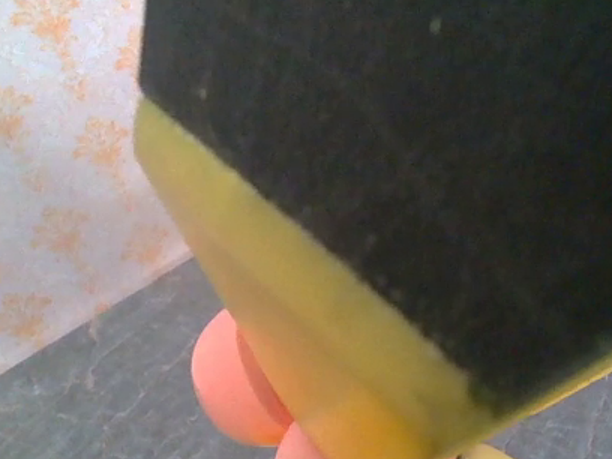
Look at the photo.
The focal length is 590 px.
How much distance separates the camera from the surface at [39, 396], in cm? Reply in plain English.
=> The estimated depth of the surface at [39, 396] from the camera is 55.8 cm.
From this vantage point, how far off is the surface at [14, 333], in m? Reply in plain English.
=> Seen from the camera, the surface at [14, 333] lies at a depth of 0.607 m.
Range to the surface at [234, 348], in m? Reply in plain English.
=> The camera sees the surface at [234, 348] at a depth of 0.074 m.
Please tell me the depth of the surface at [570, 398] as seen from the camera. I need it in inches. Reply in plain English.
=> The depth of the surface at [570, 398] is 17.6 in.
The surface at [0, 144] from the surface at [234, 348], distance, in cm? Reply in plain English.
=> The distance separating the surface at [0, 144] and the surface at [234, 348] is roughly 55.2 cm.
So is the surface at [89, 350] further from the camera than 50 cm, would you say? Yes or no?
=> Yes.
